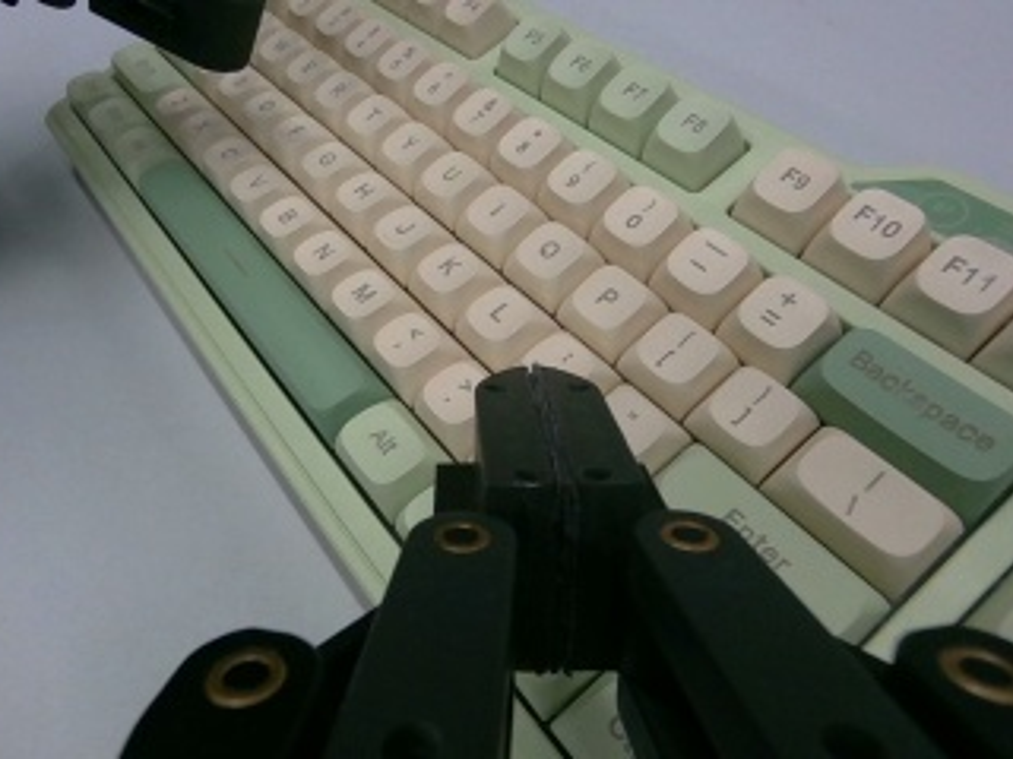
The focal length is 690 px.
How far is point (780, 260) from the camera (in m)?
0.145
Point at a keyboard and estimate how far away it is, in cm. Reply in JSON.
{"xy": [444, 200], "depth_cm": 17.3}
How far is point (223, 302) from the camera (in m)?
0.177
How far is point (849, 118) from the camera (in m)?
0.203
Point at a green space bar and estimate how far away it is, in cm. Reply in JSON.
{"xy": [333, 387], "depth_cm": 15.2}
